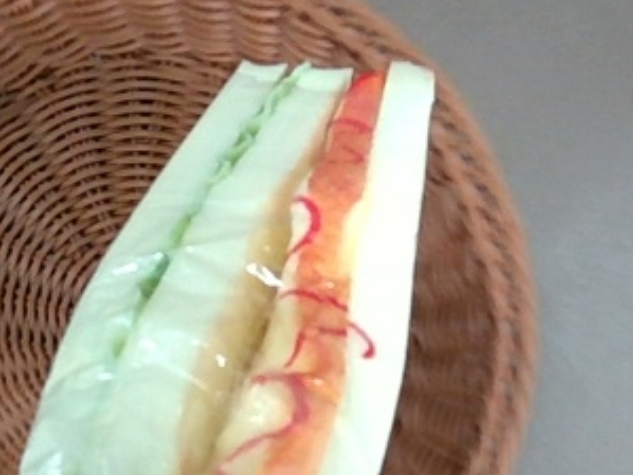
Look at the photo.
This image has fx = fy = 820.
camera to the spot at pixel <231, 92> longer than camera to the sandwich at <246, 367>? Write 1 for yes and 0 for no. 1
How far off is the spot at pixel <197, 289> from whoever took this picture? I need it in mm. 153 mm
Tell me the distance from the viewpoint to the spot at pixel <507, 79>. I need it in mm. 343 mm
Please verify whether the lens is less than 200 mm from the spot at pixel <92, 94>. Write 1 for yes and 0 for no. 0
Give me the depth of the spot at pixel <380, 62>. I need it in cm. 28.2 cm
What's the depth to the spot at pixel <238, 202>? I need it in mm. 171 mm
